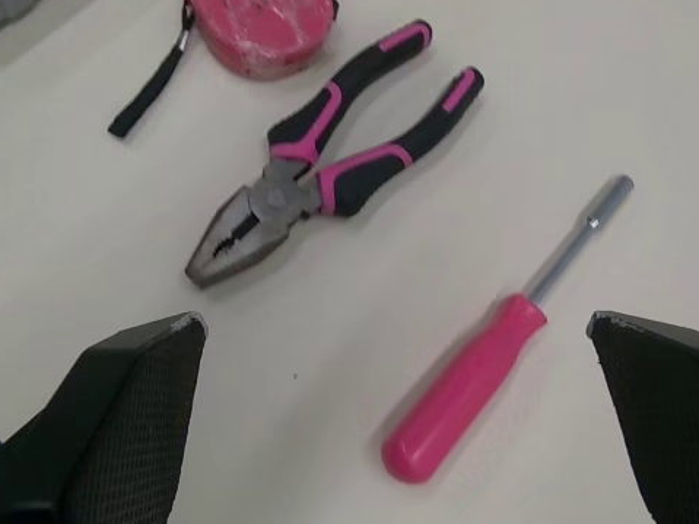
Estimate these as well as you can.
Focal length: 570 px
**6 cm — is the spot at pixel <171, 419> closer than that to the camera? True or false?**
False

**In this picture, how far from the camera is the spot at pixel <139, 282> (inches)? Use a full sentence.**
The spot at pixel <139, 282> is at a depth of 8.4 in.

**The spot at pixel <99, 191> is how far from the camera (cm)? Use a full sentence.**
From where the picture was taken, the spot at pixel <99, 191> is about 22.2 cm away.

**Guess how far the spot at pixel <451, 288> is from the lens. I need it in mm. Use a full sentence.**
In this image, the depth of the spot at pixel <451, 288> is roughly 235 mm.

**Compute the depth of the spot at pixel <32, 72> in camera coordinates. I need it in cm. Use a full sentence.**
The camera is separated from the spot at pixel <32, 72> by 22.9 cm.

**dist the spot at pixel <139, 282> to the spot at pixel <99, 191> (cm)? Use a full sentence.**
Between the spot at pixel <139, 282> and the spot at pixel <99, 191>, the distance is 4.0 cm.

